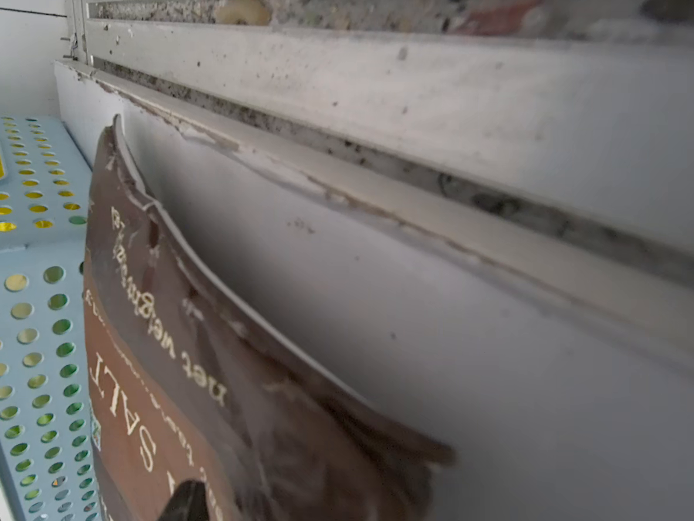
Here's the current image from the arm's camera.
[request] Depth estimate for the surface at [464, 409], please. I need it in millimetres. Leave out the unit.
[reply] 66
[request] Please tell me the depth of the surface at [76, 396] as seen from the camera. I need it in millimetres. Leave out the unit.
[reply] 190
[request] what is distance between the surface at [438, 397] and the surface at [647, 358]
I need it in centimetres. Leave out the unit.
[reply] 3
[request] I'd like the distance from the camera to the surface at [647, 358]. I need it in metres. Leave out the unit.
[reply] 0.05
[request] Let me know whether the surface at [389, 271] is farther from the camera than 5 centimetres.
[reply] Yes.
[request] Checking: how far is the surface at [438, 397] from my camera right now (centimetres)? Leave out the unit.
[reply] 7
